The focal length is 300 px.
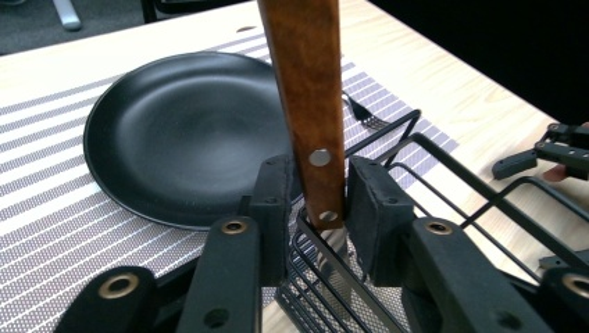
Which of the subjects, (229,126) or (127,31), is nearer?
(229,126)

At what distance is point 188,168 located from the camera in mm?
261

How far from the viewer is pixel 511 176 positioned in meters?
0.32

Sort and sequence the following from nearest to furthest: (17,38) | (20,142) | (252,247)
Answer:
1. (252,247)
2. (20,142)
3. (17,38)

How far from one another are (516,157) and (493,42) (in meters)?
0.45

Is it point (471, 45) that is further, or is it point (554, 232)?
point (471, 45)

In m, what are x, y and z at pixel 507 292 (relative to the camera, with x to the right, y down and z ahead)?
(0.037, 0.022, 0.051)

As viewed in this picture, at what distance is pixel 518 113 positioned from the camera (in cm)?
38.6

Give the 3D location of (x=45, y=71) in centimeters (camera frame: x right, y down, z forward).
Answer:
(-26.2, -10.0, 31.4)

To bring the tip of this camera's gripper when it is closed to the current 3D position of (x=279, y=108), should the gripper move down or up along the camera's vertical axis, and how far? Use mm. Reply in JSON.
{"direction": "up", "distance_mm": 67}

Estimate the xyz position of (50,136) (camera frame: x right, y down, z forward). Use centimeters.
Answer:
(-21.8, -2.7, 26.7)

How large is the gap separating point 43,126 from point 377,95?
347 mm

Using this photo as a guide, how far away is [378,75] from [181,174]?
27.6cm

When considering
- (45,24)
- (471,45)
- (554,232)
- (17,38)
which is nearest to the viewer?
(554,232)

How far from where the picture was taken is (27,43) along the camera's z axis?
120.8 cm

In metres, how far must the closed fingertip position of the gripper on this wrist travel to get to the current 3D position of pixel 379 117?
0.25

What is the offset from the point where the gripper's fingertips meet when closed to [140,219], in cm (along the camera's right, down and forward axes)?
(-12.9, 3.4, 12.1)

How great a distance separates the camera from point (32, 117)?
0.910 ft

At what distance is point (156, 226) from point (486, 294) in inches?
9.08

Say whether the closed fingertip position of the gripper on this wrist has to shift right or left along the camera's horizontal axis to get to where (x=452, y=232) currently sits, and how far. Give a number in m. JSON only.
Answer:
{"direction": "right", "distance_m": 0.026}

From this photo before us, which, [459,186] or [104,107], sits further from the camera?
[459,186]

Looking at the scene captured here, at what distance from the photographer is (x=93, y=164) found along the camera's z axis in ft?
0.75

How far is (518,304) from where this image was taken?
0.05 m

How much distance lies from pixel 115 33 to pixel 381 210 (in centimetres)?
41.8

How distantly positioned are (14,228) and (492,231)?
0.39 meters

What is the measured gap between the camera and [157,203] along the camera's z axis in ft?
0.75

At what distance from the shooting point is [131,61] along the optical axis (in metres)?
0.34
